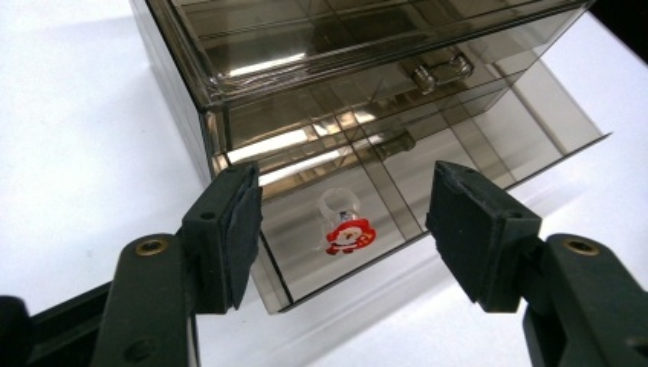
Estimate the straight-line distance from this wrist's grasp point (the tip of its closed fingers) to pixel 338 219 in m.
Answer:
0.05

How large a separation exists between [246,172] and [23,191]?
0.17 meters

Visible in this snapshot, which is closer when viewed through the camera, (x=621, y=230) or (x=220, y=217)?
(x=220, y=217)

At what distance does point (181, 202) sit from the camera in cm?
19.5

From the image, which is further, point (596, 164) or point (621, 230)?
point (596, 164)

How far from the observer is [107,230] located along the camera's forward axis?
7.10 inches

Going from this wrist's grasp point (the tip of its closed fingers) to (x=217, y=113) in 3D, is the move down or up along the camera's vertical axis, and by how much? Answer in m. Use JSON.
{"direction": "up", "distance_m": 0.025}

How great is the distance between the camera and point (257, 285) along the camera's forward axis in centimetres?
18.0

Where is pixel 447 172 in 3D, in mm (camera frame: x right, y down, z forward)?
(36, -3, 96)

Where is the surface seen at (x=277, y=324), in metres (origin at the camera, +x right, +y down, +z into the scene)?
(-0.025, 0.074, 0.174)

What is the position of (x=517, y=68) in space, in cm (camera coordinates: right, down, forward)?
(13.0, -7.8, 22.2)

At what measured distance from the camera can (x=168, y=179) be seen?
0.657 feet

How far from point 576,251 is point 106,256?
0.20 meters

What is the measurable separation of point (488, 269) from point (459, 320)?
0.14m

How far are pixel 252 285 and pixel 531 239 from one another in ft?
0.48

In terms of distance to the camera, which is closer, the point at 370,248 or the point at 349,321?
the point at 349,321

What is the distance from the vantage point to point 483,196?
0.08 metres

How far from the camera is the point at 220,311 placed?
0.07 metres

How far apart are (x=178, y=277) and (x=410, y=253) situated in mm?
171

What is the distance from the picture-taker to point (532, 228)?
0.07 m

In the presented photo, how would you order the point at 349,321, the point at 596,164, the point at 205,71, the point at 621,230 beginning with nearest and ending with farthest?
the point at 205,71 → the point at 349,321 → the point at 621,230 → the point at 596,164

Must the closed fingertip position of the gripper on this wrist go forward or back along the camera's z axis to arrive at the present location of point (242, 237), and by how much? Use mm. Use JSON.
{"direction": "back", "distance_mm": 30}

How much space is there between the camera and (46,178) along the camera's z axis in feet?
0.61

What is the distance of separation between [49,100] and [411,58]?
0.22m

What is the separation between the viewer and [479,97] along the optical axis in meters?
0.24

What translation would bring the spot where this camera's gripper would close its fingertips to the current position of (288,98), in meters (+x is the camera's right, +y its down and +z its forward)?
(-0.023, -0.034, 0.012)

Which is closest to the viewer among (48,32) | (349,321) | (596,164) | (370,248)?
(349,321)
